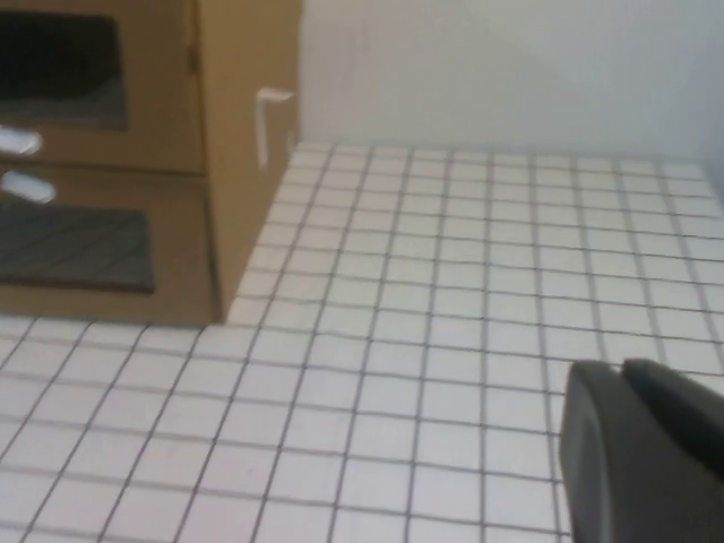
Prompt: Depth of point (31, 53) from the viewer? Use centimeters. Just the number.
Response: 46

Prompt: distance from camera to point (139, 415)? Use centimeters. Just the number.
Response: 51

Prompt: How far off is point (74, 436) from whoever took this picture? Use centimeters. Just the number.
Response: 50

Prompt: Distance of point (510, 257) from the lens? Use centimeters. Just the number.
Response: 67

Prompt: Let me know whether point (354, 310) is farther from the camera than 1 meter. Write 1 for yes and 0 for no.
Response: 0

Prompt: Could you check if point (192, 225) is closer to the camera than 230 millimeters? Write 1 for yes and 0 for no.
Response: 0

